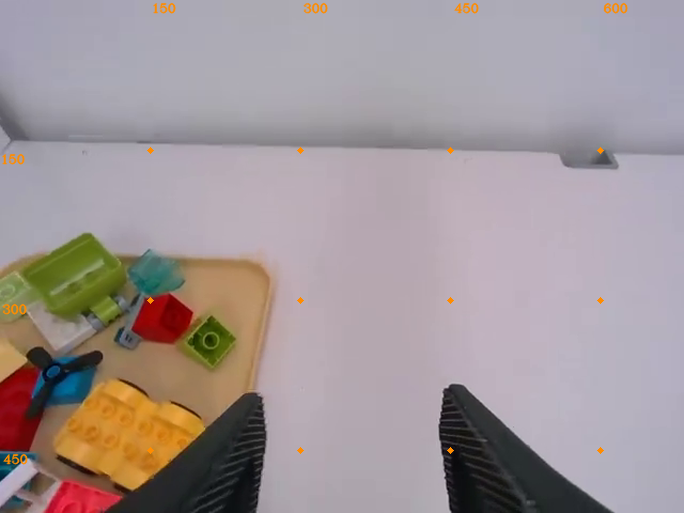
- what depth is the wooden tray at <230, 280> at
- Estimated at 39.5 cm.
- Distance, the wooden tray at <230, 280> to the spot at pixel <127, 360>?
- approx 10.9 cm
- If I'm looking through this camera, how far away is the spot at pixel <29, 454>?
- 28.9 cm, roughly.
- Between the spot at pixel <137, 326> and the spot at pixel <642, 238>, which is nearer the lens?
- It looks like the spot at pixel <137, 326> is nearer.
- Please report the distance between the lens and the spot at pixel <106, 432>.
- I'd say 28.3 cm.
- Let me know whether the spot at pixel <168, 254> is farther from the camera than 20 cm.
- Yes.
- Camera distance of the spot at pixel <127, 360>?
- 34.5 cm.
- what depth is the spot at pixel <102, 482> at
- About 28.6 cm from the camera.
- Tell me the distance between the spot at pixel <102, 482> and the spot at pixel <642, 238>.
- approx 52.7 cm
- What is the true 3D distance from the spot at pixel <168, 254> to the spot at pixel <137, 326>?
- That's roughly 10.0 cm.
